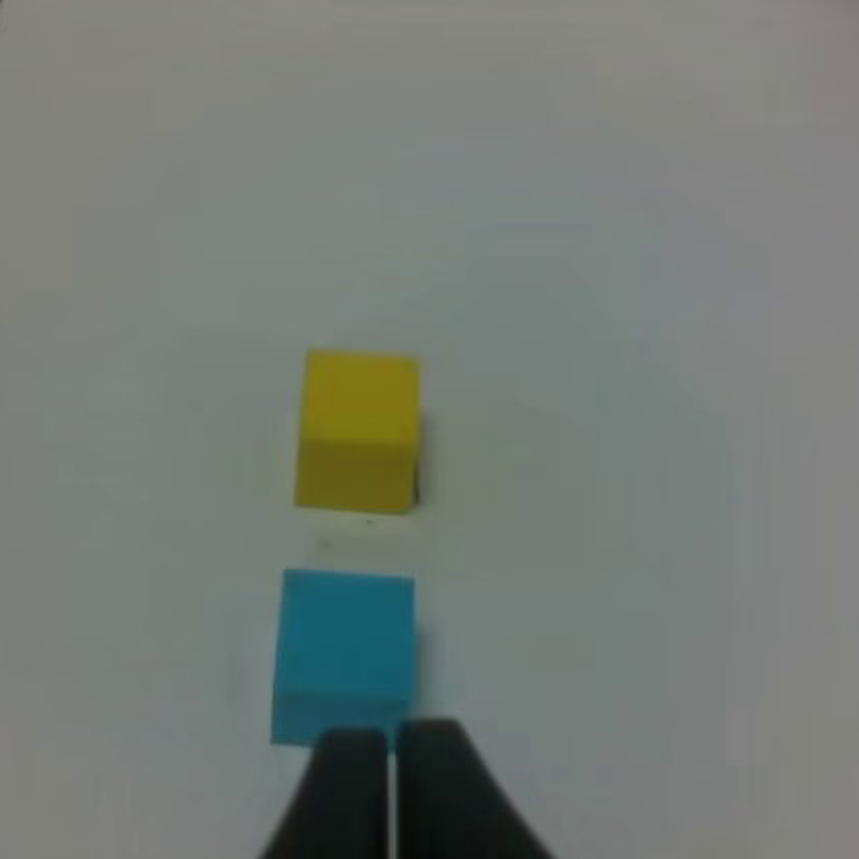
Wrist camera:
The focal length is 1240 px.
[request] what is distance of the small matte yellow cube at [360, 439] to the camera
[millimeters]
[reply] Approximately 402mm.
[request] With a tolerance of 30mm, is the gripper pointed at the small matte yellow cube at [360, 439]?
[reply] No
